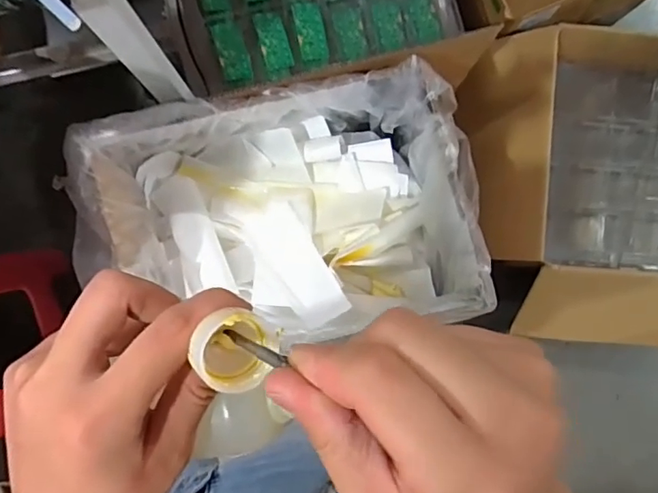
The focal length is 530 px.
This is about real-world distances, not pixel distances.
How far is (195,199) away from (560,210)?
846mm

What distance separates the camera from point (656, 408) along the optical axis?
1307mm

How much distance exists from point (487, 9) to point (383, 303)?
0.65 meters

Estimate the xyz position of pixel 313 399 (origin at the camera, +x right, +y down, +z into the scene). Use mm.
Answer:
(-4, 47, 160)

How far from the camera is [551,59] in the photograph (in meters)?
1.02

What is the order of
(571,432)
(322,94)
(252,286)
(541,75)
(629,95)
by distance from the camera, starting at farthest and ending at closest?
(571,432)
(629,95)
(541,75)
(252,286)
(322,94)

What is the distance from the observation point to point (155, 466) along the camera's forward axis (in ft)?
0.68

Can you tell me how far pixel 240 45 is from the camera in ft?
3.09

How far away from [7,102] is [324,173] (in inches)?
29.12

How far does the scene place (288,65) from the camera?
94.1cm

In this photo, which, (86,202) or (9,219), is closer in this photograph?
(86,202)

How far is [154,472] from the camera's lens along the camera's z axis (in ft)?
0.68

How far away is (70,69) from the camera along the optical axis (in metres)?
1.20

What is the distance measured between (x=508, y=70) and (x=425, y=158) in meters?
0.39

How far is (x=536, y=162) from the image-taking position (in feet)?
3.40

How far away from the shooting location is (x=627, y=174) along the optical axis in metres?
1.20

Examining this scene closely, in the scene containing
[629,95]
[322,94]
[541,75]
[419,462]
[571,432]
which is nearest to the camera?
[419,462]

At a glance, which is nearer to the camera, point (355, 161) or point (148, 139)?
point (148, 139)

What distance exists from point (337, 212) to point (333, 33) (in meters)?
0.31

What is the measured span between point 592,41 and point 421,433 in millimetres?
1245

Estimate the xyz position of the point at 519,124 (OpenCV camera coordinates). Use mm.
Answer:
(389, -245, 1057)

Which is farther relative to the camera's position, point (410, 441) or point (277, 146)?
point (277, 146)

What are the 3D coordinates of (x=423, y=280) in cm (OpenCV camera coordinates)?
(18.0, 6.7, 98.0)
